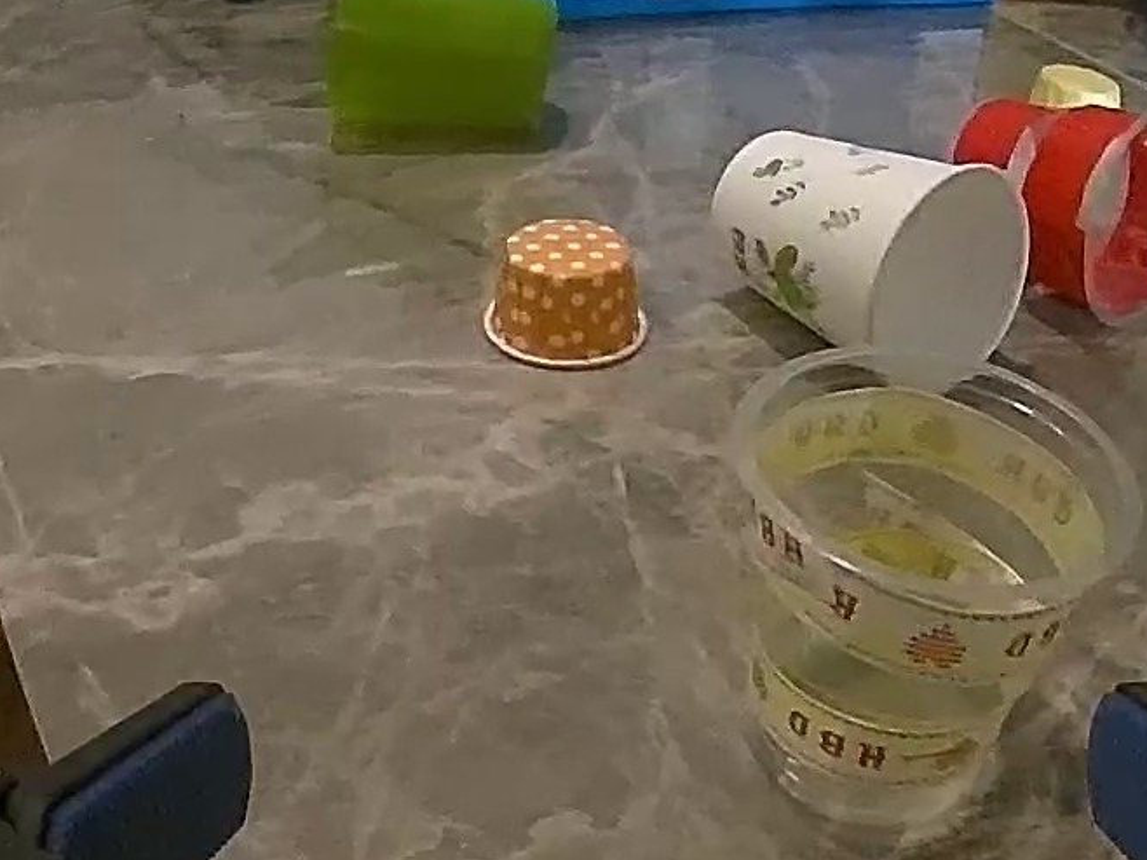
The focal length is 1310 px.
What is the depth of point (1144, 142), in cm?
42.1
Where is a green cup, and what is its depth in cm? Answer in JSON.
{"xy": [438, 60], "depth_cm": 48.5}
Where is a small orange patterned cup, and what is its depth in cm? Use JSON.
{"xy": [563, 297], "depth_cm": 37.2}
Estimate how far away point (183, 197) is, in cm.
45.5
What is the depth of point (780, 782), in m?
0.260
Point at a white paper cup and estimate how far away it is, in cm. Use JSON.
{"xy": [893, 250], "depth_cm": 34.5}
